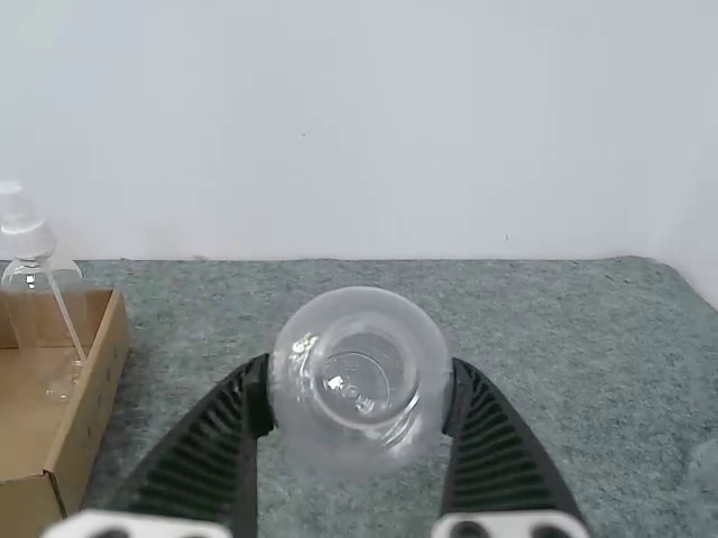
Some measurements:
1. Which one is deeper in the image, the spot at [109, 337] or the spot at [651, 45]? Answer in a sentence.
The spot at [651, 45], it's more distant.
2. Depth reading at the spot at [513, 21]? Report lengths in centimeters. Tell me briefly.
44.5 centimeters.
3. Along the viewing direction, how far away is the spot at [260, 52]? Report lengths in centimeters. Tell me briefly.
43.1 centimeters, roughly.
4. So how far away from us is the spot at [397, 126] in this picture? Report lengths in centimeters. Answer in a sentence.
It's about 48.2 centimeters away.
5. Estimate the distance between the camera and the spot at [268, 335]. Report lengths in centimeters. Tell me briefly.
Depth: 43.9 centimeters.
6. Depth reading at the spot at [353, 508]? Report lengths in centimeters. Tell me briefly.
Roughly 30.3 centimeters from the viewpoint.
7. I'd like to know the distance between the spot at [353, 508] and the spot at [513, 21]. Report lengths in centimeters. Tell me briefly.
Just about 41.0 centimeters.
